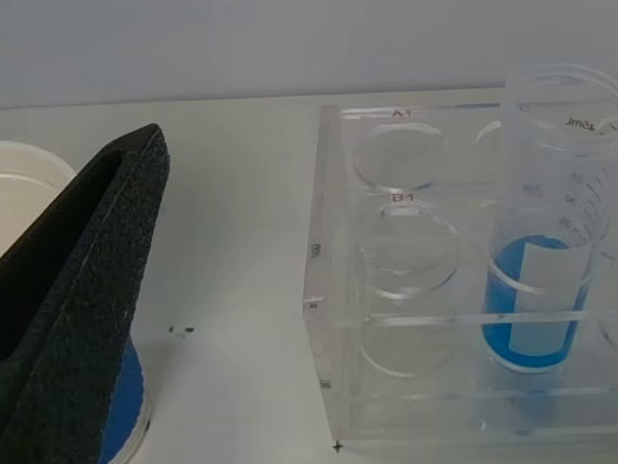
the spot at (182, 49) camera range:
33.8 centimetres
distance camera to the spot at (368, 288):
22.8 centimetres
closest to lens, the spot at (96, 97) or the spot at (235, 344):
the spot at (235, 344)
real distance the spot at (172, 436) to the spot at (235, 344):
4.0 centimetres
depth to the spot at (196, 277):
30.7 centimetres
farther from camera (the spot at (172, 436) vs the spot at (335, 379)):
the spot at (172, 436)
